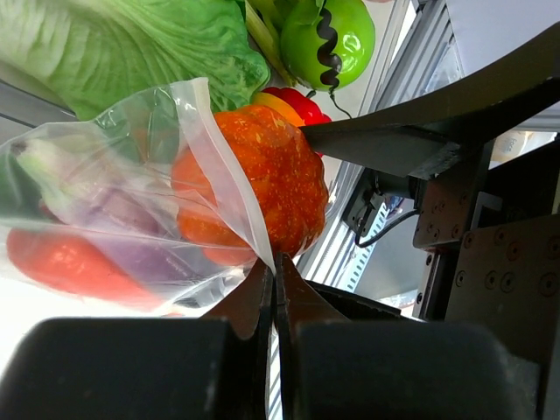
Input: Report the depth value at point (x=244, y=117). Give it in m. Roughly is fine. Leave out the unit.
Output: 0.15
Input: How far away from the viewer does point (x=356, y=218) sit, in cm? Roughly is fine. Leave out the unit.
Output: 49
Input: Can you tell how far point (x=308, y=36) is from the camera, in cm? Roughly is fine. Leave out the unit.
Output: 28
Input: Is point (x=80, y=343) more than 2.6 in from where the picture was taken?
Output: No.
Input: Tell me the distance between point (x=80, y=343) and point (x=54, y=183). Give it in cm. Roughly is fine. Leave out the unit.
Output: 15
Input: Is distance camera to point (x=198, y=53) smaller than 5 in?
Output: No.
